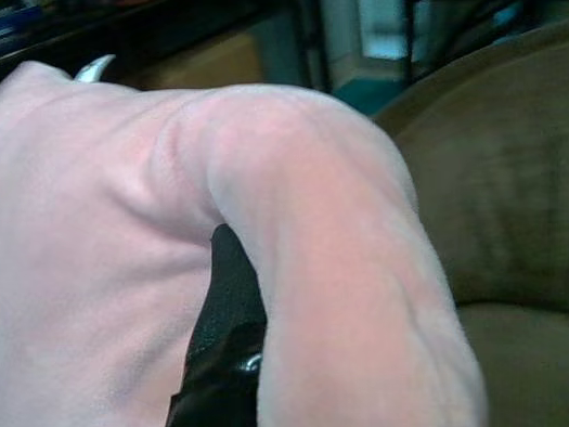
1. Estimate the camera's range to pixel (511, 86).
I'd estimate 53.6 centimeters.
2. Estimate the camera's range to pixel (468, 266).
I'd estimate 60.5 centimeters.
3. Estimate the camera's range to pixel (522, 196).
I'd estimate 55.2 centimeters.
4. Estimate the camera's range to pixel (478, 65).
I'd estimate 56.5 centimeters.
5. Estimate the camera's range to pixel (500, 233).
I'd estimate 57.7 centimeters.
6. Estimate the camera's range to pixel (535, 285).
I'd estimate 60.2 centimeters.
